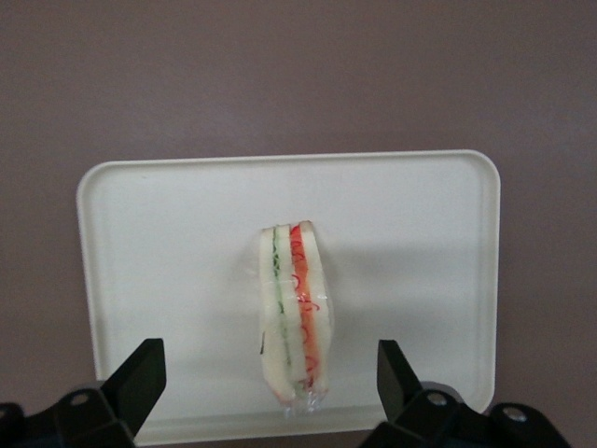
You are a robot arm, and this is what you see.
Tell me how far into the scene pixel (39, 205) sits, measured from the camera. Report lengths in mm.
314 millimeters

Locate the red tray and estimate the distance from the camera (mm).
I don't see any red tray in this image.

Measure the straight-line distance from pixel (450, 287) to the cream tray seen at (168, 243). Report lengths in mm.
263 millimeters

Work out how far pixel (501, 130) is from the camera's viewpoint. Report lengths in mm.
329 millimeters

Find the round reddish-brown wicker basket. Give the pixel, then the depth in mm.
I don't see any round reddish-brown wicker basket in this image.

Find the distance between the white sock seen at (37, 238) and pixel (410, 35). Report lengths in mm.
I don't see a white sock.

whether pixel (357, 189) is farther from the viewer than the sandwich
yes

